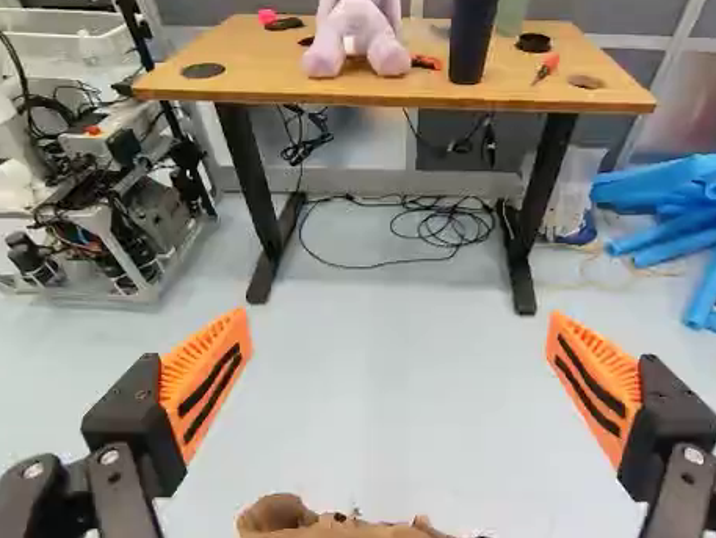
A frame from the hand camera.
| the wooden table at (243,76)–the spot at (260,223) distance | 21.3 inches. |
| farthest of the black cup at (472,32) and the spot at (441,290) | The spot at (441,290). |
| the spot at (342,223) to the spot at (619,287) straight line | 40.4 inches. |
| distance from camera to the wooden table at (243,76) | 29.0 inches. |
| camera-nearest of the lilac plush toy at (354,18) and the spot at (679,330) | The lilac plush toy at (354,18). |
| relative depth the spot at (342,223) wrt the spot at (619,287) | 12.5 inches. |
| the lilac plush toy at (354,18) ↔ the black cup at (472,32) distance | 9.0 inches. |
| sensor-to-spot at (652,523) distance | 3.4 inches. |
